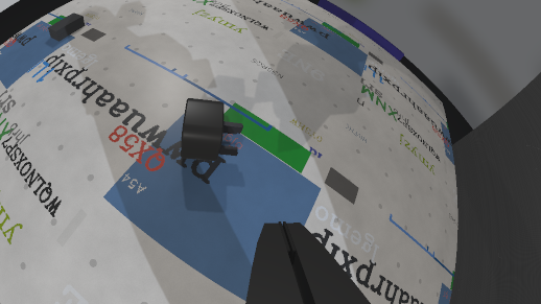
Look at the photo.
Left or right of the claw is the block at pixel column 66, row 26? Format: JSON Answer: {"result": "left"}
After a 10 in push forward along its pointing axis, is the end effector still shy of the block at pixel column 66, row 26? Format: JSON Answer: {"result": false}
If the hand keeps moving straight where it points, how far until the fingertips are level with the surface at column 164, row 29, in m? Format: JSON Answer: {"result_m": 0.211}
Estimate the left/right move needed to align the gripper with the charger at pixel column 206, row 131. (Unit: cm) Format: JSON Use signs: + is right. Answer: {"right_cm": -4.5}
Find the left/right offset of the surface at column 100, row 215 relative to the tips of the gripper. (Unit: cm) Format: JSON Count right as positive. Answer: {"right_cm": -12.7}
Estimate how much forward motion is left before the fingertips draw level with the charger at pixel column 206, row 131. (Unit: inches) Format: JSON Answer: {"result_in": 2.1}
